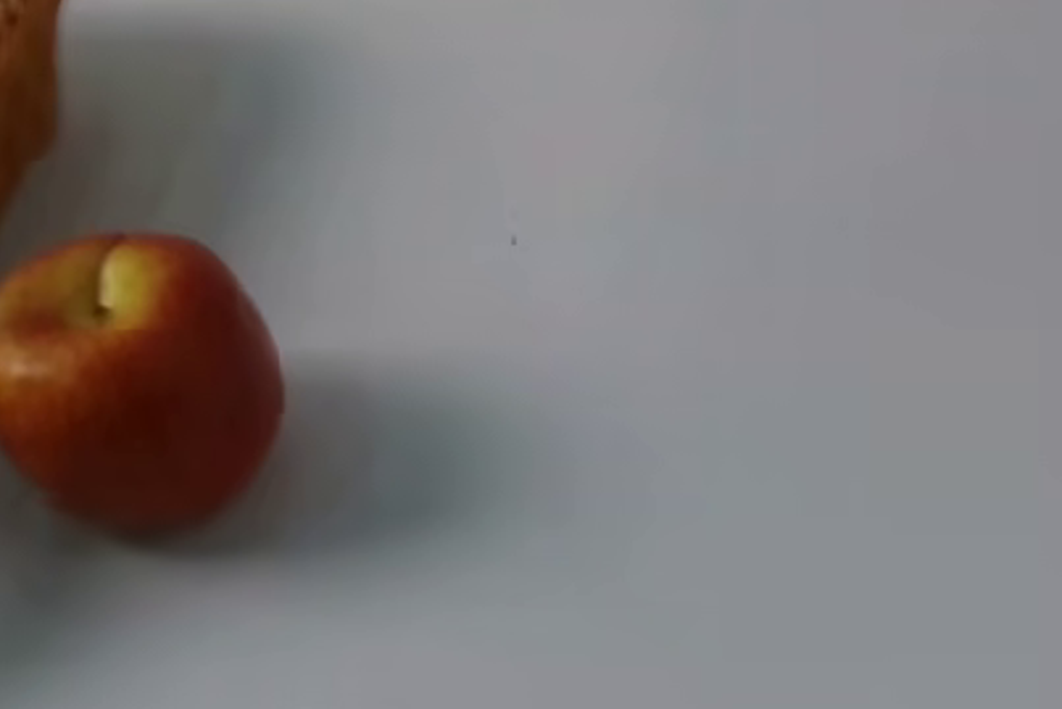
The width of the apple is 7 centimetres.
